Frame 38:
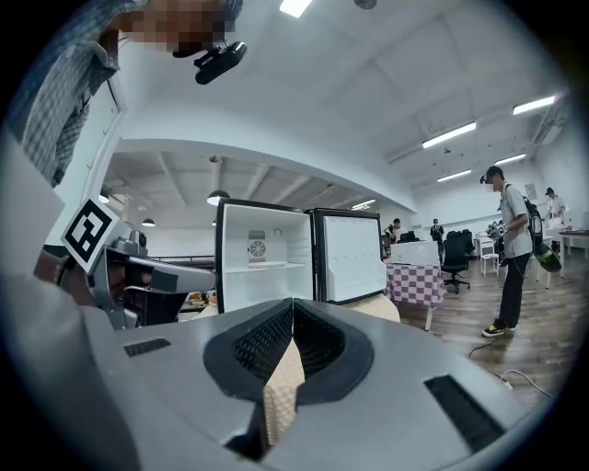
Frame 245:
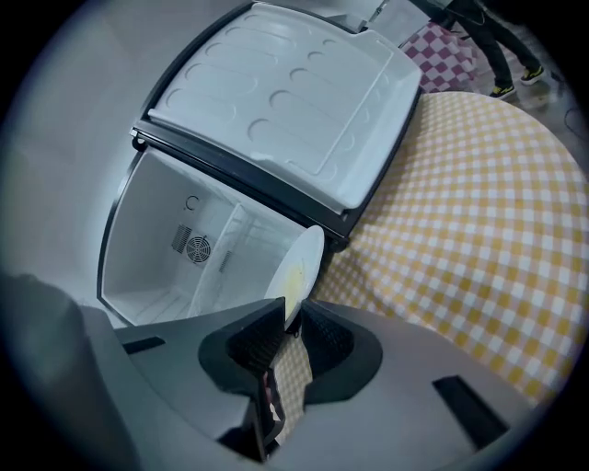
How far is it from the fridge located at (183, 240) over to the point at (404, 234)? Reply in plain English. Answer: That's roughly 55.7 cm.
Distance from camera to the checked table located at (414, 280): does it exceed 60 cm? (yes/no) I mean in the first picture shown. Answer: Yes.
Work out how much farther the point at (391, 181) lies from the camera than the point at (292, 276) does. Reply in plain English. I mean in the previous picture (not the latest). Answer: Looks like 260.1 cm.
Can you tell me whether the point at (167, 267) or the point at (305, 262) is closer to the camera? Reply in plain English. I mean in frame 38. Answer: The point at (167, 267), by the look of it.
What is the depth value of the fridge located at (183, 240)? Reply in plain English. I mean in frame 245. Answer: Maybe 38.5 cm.
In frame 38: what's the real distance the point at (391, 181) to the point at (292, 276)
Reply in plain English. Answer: roughly 418.1 cm
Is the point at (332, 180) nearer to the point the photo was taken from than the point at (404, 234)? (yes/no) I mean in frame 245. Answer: No.
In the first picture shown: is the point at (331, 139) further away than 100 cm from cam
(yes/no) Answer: Yes.
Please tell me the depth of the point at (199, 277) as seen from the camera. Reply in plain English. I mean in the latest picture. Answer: About 39.9 cm from the camera.
